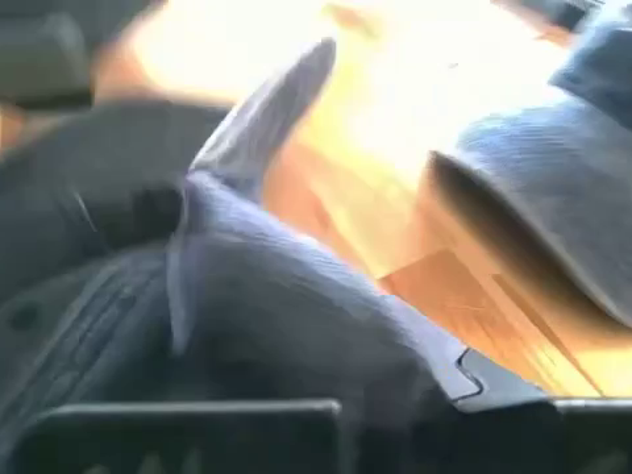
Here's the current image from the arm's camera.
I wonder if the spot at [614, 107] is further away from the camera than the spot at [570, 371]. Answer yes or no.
Yes.
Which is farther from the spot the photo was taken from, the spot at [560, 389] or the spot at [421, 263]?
The more distant is the spot at [421, 263].
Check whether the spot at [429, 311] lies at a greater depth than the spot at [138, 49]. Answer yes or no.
No.
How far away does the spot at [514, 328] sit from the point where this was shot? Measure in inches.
Maybe 6.2 inches.
